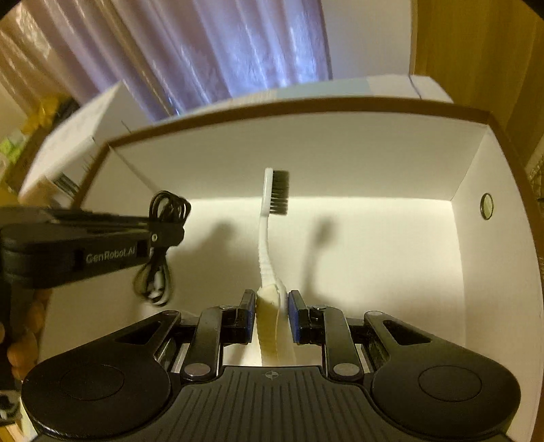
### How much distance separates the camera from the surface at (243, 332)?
8.9 cm

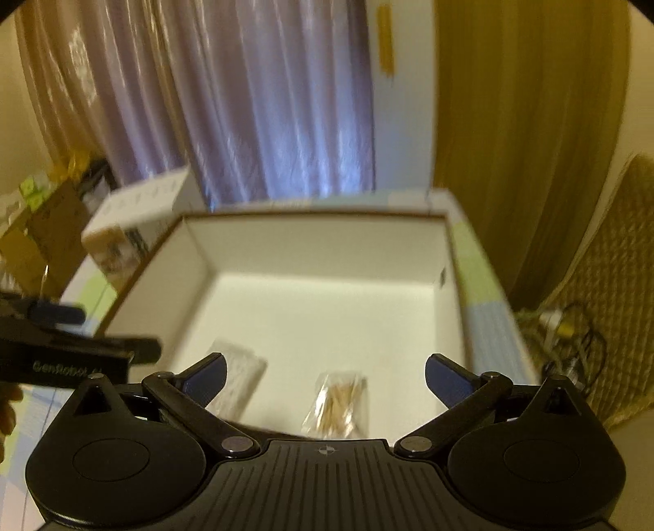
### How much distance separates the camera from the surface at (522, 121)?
43.8 cm

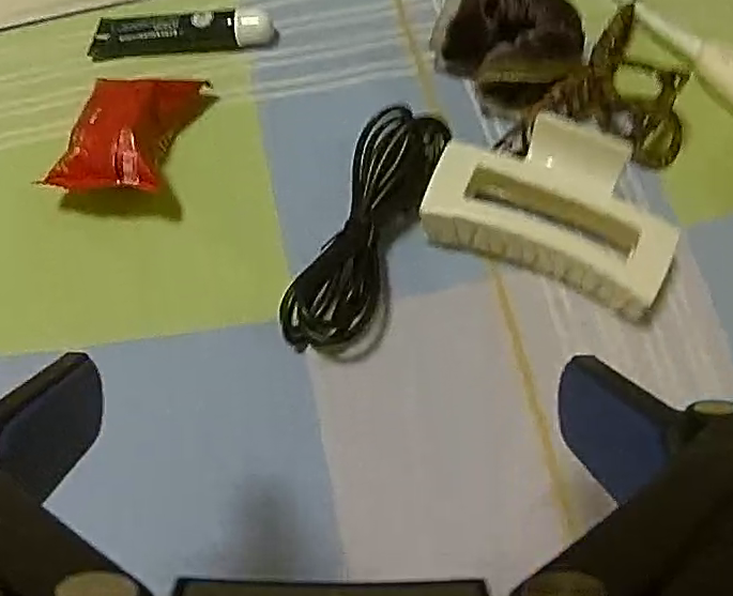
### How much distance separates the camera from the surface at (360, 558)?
24.1 cm

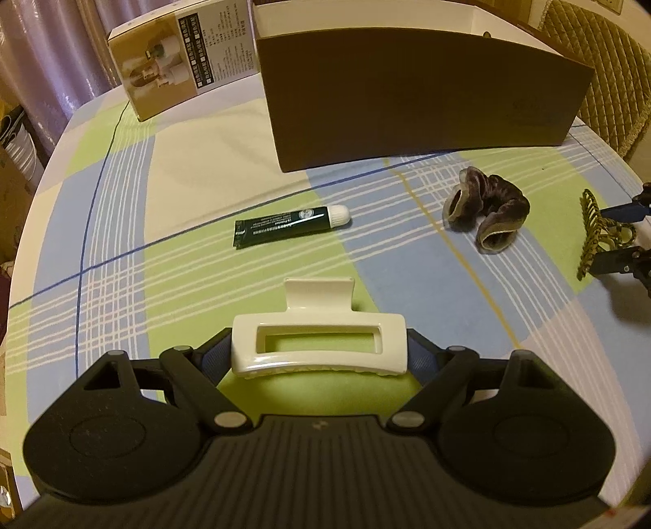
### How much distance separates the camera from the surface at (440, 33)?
15.3 cm

